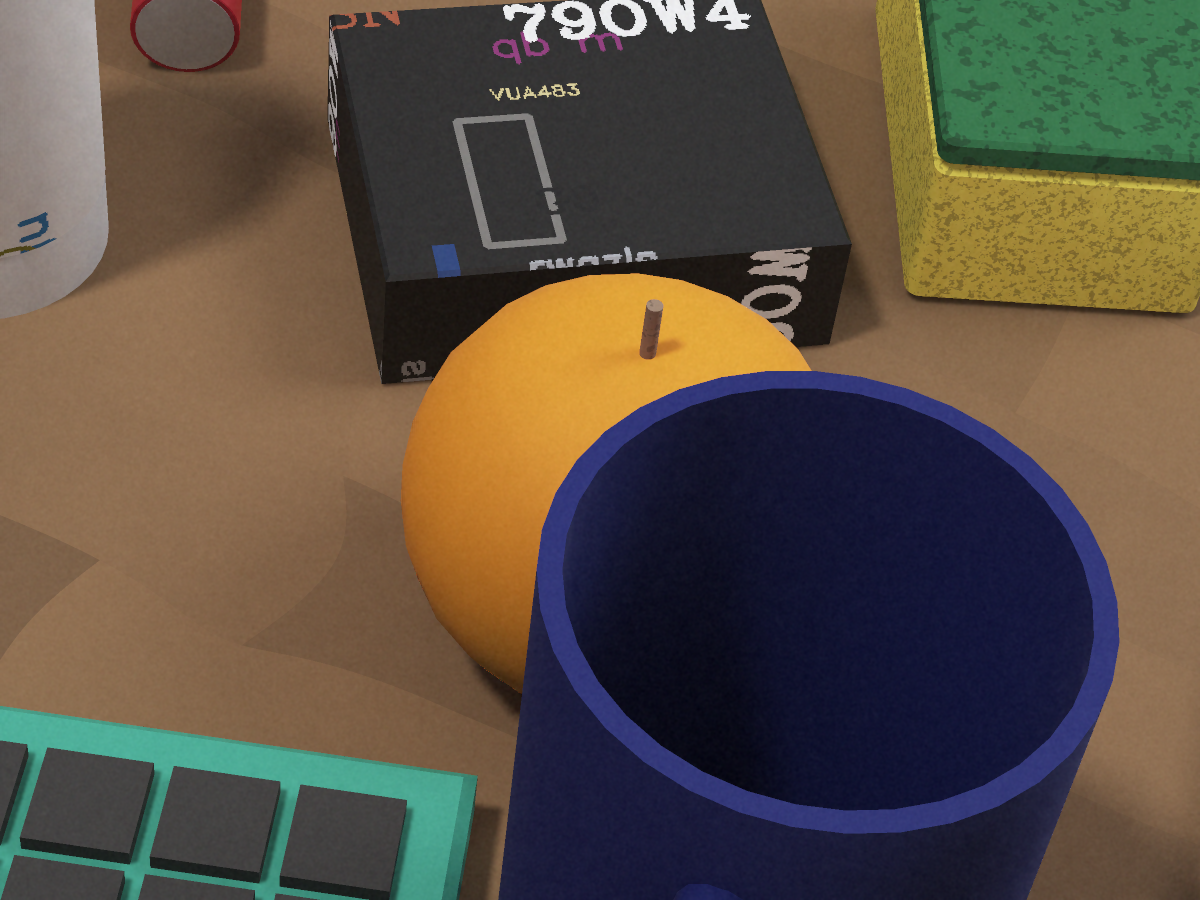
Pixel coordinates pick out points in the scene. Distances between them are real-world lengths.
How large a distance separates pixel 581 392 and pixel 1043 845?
105 mm

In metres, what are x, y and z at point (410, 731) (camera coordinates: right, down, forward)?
(-0.030, 0.045, 0.426)

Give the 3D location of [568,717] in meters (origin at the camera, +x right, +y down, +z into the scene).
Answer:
(-0.004, 0.030, 0.305)

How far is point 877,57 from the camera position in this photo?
546mm

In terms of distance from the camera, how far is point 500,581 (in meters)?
0.393

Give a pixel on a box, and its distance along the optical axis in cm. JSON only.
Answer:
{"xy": [574, 164], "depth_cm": 47.6}

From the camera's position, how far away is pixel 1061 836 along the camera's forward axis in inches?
16.68

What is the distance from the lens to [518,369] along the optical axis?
39.6cm

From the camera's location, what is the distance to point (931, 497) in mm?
342

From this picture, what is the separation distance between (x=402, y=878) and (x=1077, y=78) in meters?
0.197

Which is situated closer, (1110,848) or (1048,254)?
(1110,848)

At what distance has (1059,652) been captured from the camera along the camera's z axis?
329 millimetres

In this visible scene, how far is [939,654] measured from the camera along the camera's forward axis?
1.180 ft

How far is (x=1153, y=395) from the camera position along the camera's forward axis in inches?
19.27

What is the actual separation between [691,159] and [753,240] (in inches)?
0.88

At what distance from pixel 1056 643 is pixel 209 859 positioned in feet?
0.431

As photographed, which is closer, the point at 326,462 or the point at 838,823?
the point at 838,823
